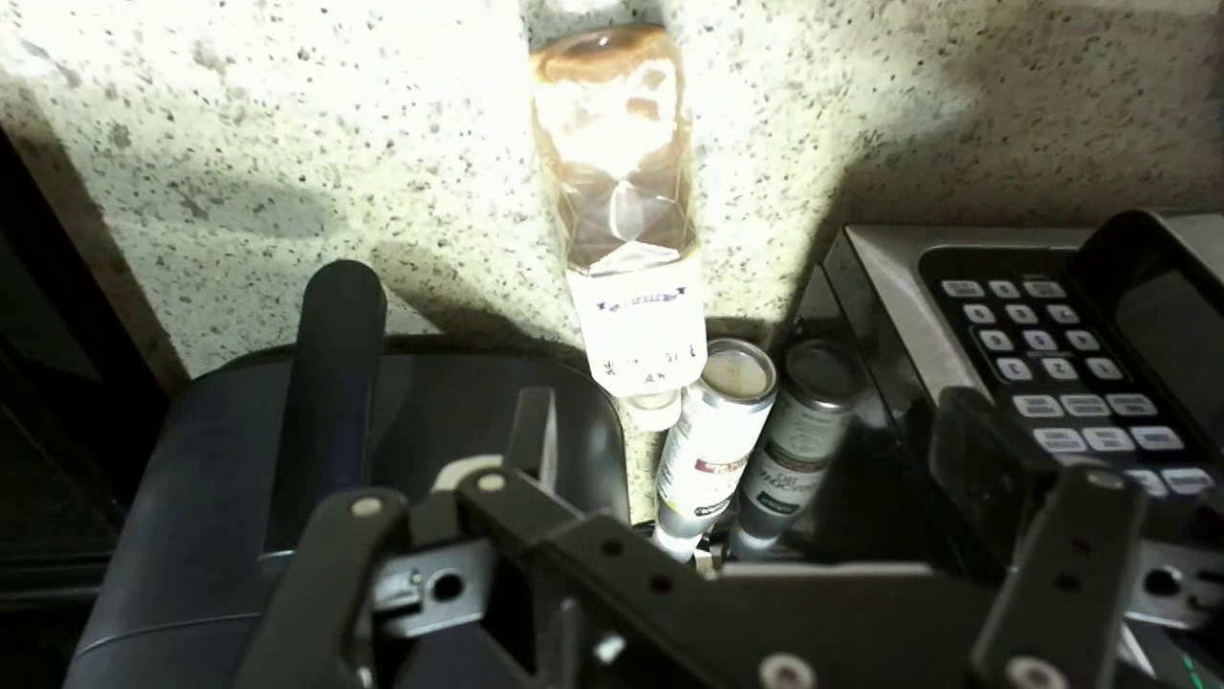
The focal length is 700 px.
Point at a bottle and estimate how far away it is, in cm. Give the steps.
Pixel: (609, 118)
Edge pixels: (561, 237), (689, 221)
Size in pixels = √((689 − 561)² + (237 − 221)²) = 129 px
Actual size ≈ 5.2 cm
Distance = focal length × actual size / size in pixels = 700 × 5.2 / 129 = 28.2 cm
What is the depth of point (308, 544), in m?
0.098
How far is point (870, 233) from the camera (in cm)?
32.5
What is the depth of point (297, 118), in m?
0.291
